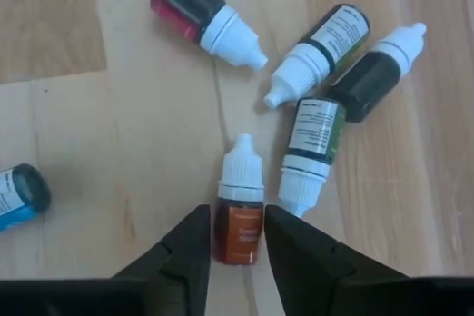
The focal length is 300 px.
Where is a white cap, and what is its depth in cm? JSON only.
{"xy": [230, 40], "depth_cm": 10.8}
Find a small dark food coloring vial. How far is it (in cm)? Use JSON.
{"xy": [5, 200], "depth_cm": 9.6}
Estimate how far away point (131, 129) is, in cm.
11.9
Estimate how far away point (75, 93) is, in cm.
11.6
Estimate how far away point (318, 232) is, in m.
0.081
